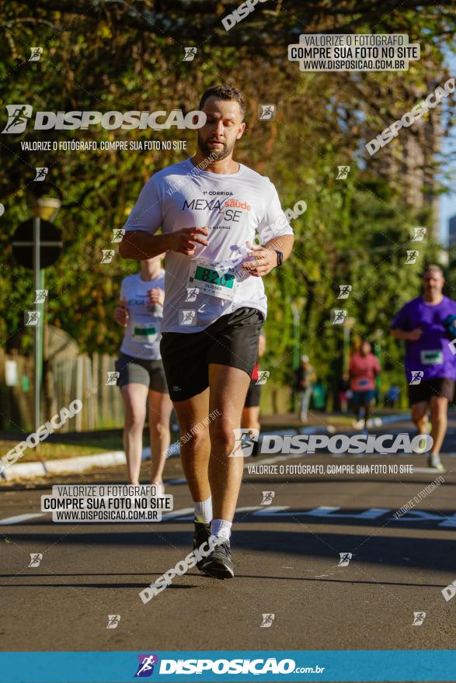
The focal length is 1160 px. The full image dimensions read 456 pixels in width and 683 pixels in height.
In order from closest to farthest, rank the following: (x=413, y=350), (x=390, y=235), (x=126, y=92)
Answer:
1. (x=413, y=350)
2. (x=126, y=92)
3. (x=390, y=235)

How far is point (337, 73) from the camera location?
16781 millimetres

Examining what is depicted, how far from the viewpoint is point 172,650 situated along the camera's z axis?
3990 millimetres

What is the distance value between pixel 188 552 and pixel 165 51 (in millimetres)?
10512

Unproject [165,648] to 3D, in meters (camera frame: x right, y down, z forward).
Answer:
(-0.22, 1.07, 4.03)

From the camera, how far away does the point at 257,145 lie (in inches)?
755

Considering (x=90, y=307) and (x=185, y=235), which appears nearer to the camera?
(x=185, y=235)

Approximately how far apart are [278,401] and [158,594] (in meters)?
35.7

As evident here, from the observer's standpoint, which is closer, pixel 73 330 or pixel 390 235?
pixel 73 330

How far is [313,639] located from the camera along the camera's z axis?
13.8 feet

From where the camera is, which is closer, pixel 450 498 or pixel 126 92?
pixel 450 498

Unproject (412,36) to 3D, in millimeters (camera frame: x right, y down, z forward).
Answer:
(2408, -3998, 15195)

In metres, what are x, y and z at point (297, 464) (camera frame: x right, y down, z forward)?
(0.86, 1.54, 14.48)

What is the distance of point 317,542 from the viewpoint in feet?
22.5

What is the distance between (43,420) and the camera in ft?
76.5

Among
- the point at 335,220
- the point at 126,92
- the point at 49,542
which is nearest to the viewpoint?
the point at 49,542

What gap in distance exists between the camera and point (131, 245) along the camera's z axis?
5707 mm

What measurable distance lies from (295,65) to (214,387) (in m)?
11.5

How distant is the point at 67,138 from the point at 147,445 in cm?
488

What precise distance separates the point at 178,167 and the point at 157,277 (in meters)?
3.30

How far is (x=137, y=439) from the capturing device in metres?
8.84

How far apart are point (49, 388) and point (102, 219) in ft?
20.1

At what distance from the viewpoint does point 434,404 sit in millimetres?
11867
